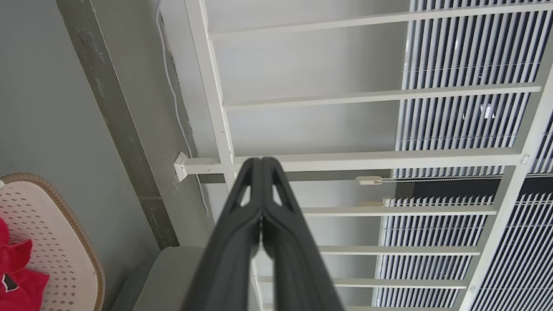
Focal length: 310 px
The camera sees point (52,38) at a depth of 54 cm.
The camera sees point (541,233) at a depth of 110 cm.
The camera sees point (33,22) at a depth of 50 cm.
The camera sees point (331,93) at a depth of 103 cm.
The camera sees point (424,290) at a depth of 125 cm.
